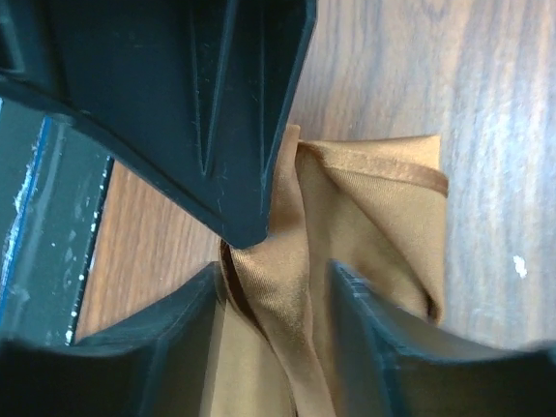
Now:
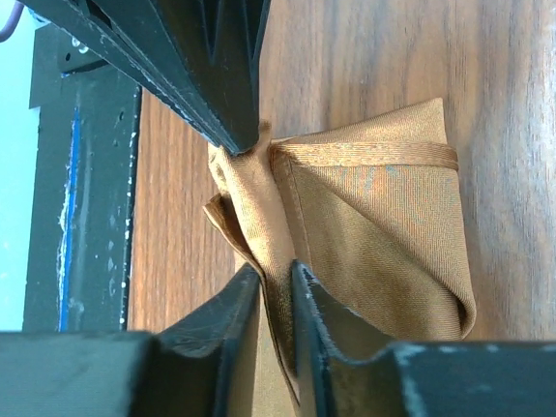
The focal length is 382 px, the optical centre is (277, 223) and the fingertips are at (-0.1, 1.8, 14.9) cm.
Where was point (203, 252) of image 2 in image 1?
[176, 256]
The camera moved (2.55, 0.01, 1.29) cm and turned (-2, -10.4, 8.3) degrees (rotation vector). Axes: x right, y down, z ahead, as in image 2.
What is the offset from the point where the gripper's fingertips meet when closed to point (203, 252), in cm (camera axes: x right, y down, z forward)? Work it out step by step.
In image 1: (176, 256)
Lens distortion: small
With the camera's turn undone = (176, 256) rotated by (2, 10.4, -8.3) degrees = (252, 251)
Parallax in x = 252 - 203 = 49 px
Pixels from centre = 252 - 277 = -25 px
Depth = (focal length * move right - pixels from centre * move ahead) / parallax = (382 * 2.55 - (-25) * 1.29) / 49 = (974.1 - (-32.25)) / 49 = 1006.35 / 49 = 20.5 cm
Right of the camera = (x - centre x) * depth / focal length = (203 - 277) * 20.5 / 382 = -4.0 cm
Down from the camera = (y - centre y) * depth / focal length = (252 - 223) * 20.5 / 382 = 1.6 cm
From the fingertips = (right, down, depth) - fingertips = (-4.0, 1.6, 20.5) - (-0.1, 1.8, 14.9) = (-3.9, -0.2, 5.6) cm
Between the fingers? no
